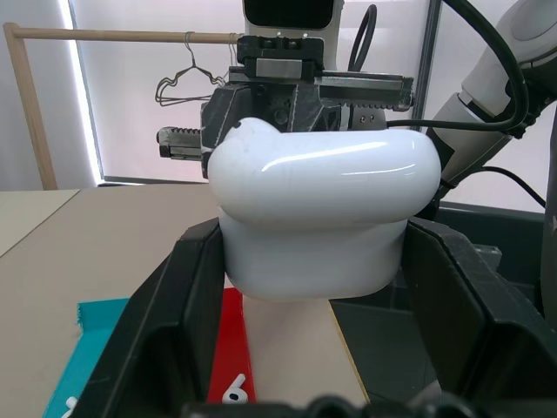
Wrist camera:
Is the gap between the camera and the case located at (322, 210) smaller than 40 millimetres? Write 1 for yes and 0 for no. 0
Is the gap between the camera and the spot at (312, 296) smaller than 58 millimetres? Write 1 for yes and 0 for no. 0
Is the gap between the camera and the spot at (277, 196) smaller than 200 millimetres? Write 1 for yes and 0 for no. 1
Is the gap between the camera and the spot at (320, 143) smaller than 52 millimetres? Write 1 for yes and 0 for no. 0
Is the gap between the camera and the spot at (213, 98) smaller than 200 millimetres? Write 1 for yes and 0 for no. 1
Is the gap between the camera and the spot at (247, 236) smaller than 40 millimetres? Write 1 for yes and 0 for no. 0
